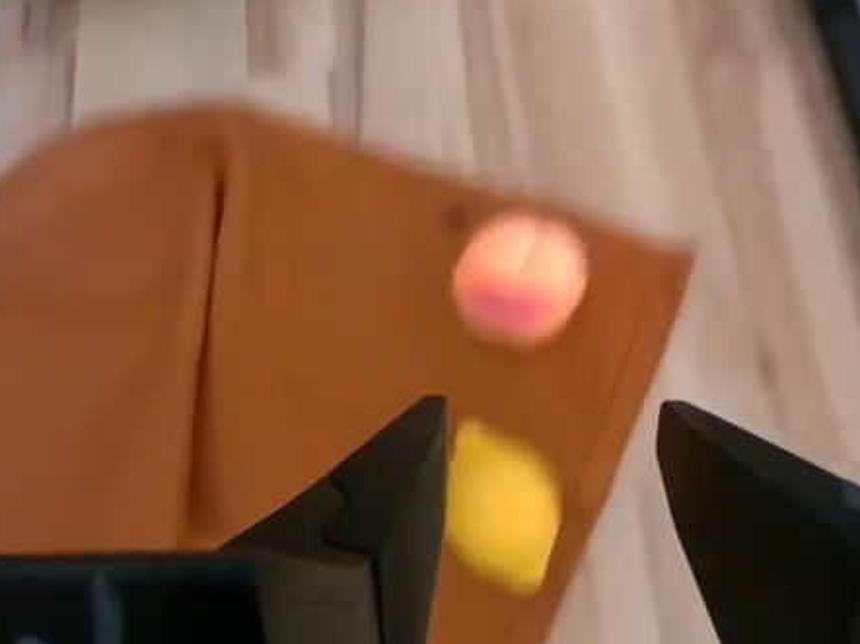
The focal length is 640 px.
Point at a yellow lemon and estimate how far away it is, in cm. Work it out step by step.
Pixel: (502, 508)
Edges: (490, 579), (514, 437)
Span in the image = sqrt((514 - 490)**2 + (579 - 437)**2) = 144 px
True span ~ 5.3 cm
Depth = focal length * true span / span in the image = 640 * 5.3 / 144 = 23.6 cm
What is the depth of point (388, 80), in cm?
32.4
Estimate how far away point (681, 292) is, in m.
0.286
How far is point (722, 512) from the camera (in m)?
0.085
